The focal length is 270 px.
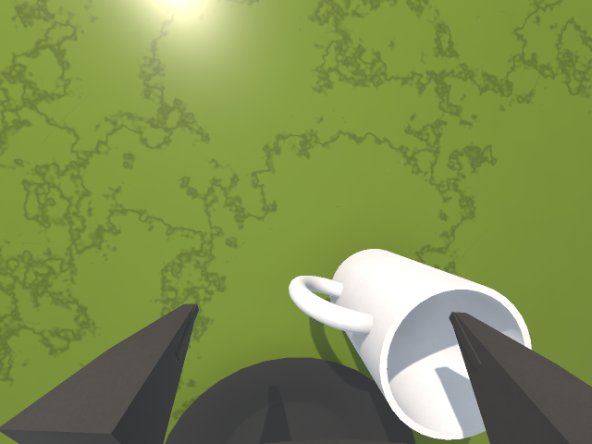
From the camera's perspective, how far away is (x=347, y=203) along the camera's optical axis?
0.661 ft

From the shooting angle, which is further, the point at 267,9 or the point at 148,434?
the point at 267,9

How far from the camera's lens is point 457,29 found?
0.203 meters

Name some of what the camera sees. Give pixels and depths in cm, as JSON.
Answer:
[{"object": "mug", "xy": [419, 338], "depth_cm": 18.1}]

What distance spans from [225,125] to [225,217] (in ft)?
0.213

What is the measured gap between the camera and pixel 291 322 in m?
0.202

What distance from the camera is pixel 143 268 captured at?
0.191m

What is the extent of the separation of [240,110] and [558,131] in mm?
247

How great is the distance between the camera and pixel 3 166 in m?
0.180

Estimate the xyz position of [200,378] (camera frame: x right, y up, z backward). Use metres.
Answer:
(-0.070, -0.114, -0.198)

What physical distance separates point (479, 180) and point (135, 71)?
261 millimetres

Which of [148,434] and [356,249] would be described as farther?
[356,249]

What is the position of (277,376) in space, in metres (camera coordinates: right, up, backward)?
(-0.013, -0.108, -0.189)

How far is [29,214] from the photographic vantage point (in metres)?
0.182

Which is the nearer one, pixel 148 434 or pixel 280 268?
pixel 148 434

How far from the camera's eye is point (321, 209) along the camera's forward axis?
0.200m

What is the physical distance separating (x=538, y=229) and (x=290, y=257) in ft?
0.652

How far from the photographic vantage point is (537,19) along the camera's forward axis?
0.208 metres
